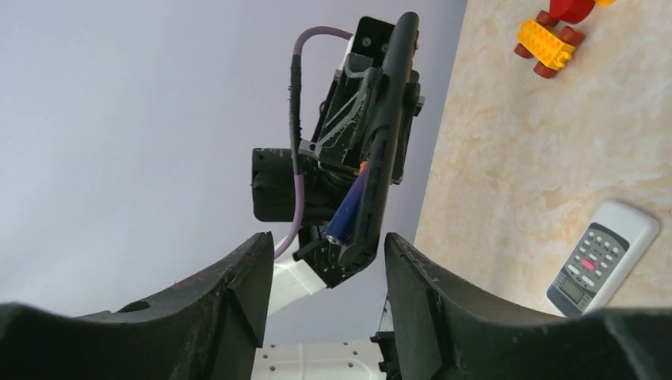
range to the purplish-blue battery at 346,212: 0.15 m
range to the yellow wheeled toy at 545,42: 0.45 m
range to pixel 428,22: 0.77 m
range to pixel 429,227: 0.70 m
range to pixel 139,176: 0.67 m
range to pixel 471,63: 0.66 m
excess range of pixel 334,348 relative to the white remote at 601,253: 0.12 m
